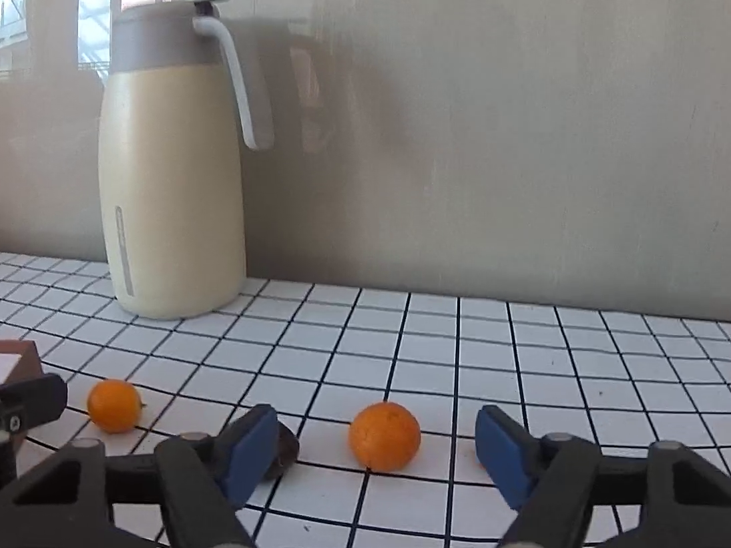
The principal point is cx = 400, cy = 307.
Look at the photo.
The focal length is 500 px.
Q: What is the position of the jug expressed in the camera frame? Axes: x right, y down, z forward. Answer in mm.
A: [-158, -161, 348]
